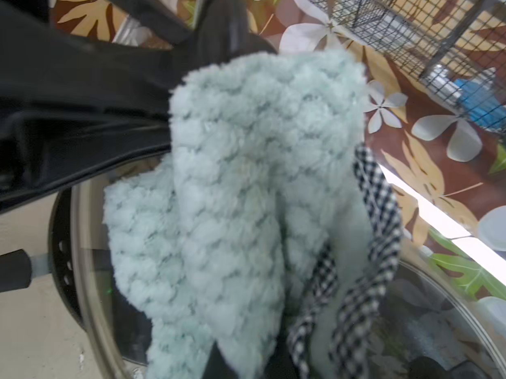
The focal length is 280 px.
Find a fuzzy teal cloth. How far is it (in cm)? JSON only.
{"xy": [223, 224], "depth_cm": 6.8}
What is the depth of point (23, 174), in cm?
8.1
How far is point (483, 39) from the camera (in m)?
0.40
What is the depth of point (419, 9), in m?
0.43
